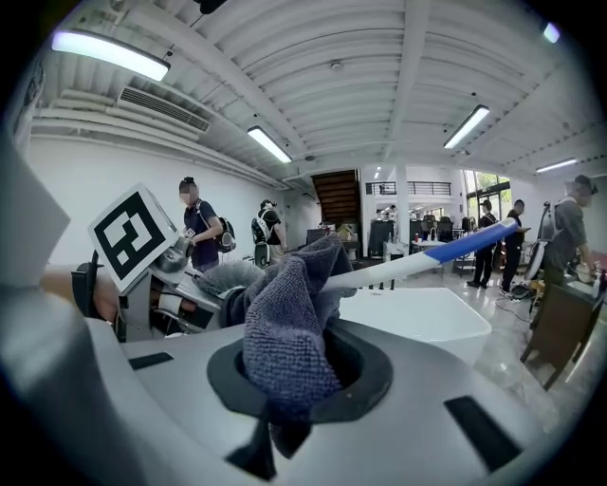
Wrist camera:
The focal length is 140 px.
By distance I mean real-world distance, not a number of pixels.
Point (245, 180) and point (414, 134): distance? I'd say 3887 mm.
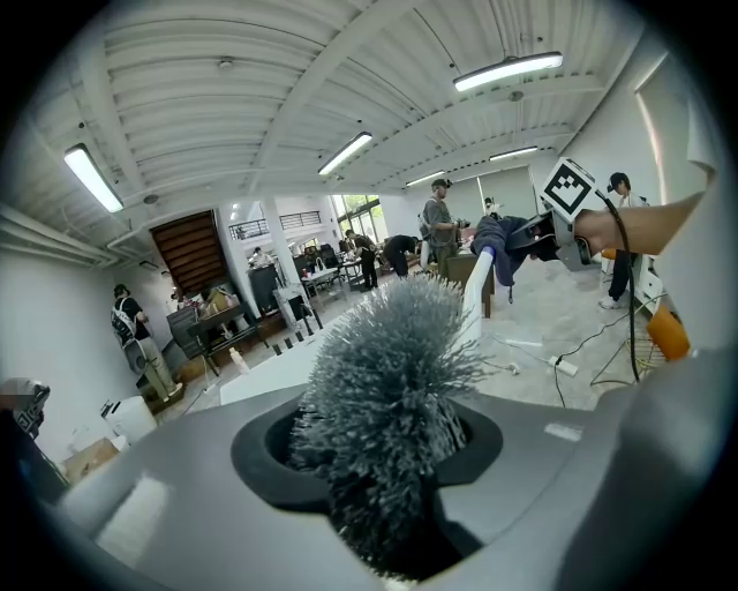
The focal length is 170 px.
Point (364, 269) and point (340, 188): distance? I'd say 2425 mm.
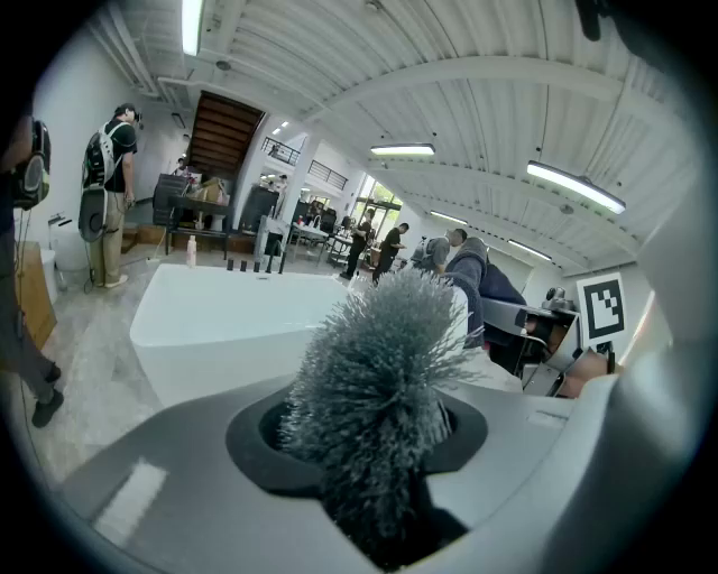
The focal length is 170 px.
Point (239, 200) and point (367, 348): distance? I'd say 3877 mm.
